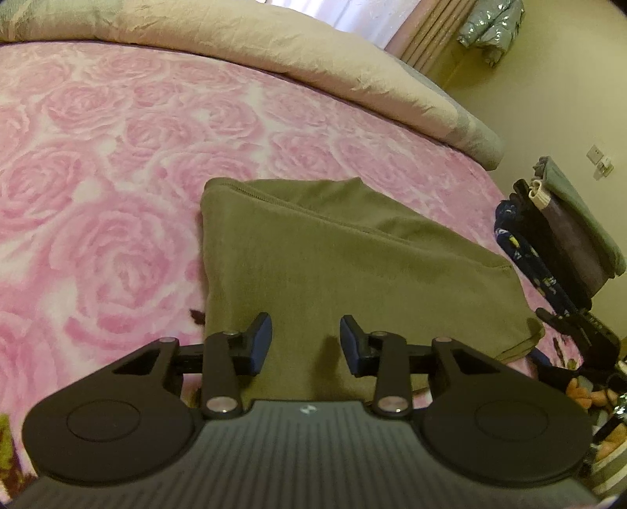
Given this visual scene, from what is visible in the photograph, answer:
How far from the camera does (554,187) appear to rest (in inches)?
15.53

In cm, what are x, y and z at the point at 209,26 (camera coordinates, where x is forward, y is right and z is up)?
(39.8, -18.4, 40.9)

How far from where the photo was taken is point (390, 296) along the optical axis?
229 millimetres

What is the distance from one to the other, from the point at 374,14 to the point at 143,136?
1820mm

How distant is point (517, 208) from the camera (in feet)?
1.66

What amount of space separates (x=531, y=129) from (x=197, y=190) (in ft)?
6.37

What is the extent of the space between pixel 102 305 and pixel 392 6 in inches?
80.00

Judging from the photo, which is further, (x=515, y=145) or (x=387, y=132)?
(x=515, y=145)

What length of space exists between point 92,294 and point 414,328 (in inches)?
9.09

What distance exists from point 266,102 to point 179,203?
0.27 meters

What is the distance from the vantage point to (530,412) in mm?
45

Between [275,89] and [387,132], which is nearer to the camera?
[275,89]

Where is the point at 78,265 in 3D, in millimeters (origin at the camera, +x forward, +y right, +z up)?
(140, -144, -11)

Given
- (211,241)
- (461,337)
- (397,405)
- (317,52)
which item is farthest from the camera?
(317,52)

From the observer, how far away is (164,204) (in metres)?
0.20

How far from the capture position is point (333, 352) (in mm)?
175

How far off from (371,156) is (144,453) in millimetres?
464

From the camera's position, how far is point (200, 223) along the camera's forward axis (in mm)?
208

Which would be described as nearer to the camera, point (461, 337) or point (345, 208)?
point (461, 337)

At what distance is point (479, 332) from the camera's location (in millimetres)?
254

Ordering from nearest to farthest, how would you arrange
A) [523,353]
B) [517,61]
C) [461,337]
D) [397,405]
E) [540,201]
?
[397,405]
[461,337]
[523,353]
[540,201]
[517,61]

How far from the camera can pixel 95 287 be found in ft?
0.46

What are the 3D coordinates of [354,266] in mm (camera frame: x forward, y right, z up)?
(228, 35, -14)
